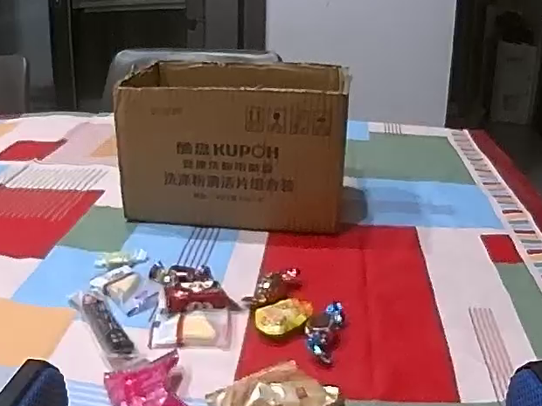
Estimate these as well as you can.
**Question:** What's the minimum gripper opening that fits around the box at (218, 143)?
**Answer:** 23.2 centimetres

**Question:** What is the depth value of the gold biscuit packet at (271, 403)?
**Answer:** 29.7 centimetres

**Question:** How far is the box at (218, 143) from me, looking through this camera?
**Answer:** 52.5 centimetres

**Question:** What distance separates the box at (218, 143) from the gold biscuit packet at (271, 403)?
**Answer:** 29.3 centimetres

